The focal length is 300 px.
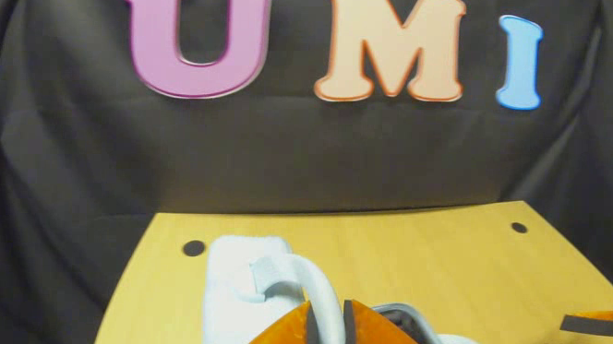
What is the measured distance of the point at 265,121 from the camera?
22.50 inches

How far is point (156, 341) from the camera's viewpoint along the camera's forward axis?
1.208 ft

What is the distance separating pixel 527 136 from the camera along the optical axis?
66.5cm

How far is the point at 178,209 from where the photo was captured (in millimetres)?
678

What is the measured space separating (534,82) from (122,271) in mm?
1342

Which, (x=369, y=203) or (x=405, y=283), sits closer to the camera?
(x=405, y=283)

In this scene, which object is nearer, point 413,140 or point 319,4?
point 319,4

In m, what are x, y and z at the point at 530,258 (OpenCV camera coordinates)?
(0.530, 0.234, 0.528)

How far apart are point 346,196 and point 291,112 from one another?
0.897 ft

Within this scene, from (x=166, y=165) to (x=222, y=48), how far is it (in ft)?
1.01

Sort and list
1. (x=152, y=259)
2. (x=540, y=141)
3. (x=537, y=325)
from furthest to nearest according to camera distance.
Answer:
1. (x=540, y=141)
2. (x=152, y=259)
3. (x=537, y=325)

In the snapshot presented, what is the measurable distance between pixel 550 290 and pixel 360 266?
0.44 metres

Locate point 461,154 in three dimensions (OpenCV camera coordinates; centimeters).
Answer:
(38.8, -5.4, 67.1)

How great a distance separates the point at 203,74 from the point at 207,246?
39.9 centimetres

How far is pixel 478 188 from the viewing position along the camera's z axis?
0.74 metres

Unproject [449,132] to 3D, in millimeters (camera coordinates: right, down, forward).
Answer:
(335, -110, 636)

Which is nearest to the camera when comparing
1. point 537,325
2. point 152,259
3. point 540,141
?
point 537,325

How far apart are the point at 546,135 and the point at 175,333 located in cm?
108.4

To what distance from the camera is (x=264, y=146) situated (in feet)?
1.98

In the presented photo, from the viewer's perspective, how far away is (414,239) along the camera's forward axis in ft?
2.06

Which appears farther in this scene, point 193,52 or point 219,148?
point 219,148

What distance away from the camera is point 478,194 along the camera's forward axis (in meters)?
0.75

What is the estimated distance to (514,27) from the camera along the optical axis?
1.654 ft
